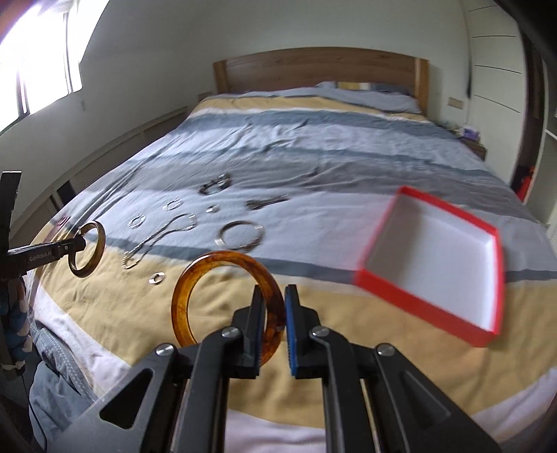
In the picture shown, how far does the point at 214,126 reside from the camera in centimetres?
101.2

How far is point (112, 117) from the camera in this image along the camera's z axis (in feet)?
3.565

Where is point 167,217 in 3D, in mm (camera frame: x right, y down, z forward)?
(-220, -36, 398)

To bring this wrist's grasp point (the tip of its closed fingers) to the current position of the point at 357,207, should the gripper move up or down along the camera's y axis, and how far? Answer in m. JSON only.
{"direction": "up", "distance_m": 0.084}

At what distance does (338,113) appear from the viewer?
1011 millimetres

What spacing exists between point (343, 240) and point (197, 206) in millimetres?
290

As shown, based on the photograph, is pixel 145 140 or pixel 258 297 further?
pixel 145 140

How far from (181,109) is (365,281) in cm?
233.6

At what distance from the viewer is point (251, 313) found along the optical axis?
0.091 m

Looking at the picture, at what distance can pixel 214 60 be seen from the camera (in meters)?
1.452

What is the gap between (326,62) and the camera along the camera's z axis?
1.253 metres

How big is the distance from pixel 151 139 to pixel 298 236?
1.882m

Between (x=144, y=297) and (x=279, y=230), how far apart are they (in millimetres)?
228

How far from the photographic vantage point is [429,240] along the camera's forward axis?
0.273m

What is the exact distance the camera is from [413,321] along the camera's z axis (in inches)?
7.67

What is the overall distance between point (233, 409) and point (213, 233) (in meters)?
0.265

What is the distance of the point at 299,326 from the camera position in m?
0.080

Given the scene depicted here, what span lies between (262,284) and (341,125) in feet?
2.911

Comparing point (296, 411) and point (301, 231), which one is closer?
point (296, 411)

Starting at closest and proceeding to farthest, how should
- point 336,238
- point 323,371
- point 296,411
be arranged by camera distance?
1. point 323,371
2. point 296,411
3. point 336,238

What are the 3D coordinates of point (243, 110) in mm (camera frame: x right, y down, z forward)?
(-206, -818, 1230)

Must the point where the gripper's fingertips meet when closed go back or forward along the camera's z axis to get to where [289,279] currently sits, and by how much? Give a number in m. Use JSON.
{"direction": "forward", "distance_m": 0.134}

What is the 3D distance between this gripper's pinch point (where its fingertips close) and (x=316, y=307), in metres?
0.120

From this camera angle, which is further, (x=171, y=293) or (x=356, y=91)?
(x=356, y=91)

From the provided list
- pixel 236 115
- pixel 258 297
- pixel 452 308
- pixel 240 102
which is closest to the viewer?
pixel 258 297

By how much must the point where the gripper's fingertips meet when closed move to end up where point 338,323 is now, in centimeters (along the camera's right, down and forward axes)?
(6.9, 6.1, 8.4)

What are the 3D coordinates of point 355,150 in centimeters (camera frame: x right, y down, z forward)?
(24.0, -25.4, 57.6)
